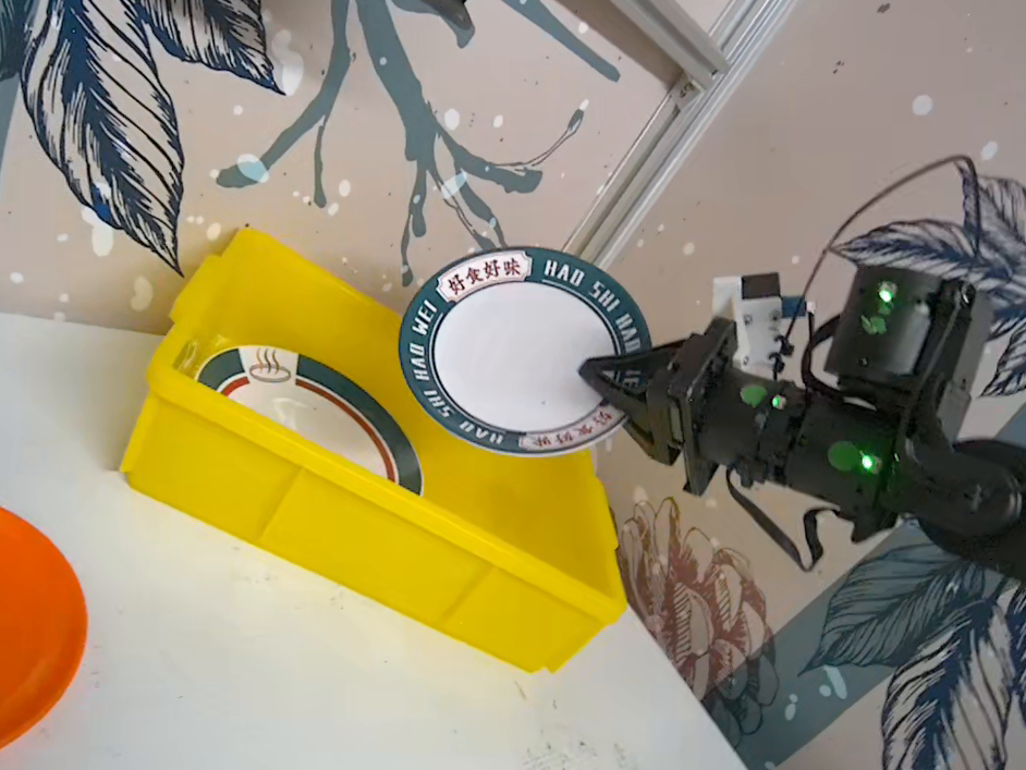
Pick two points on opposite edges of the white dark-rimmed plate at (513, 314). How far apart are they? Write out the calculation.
True span ≈ 14.4 cm
Edges: (488, 447), (551, 251)
Apparent span = √((551 - 488)² + (447 - 251)²) = 206 px
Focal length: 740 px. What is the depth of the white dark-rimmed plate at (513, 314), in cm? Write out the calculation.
Depth = focal length × true span / apparent span = 740 × 14.4 / 206 = 51.7 cm
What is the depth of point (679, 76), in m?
0.76
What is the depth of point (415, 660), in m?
0.53
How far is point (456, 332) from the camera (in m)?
0.54
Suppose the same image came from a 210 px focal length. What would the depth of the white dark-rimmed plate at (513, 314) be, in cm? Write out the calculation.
Depth = focal length × true span / apparent span = 210 × 14.4 / 206 = 14.7 cm
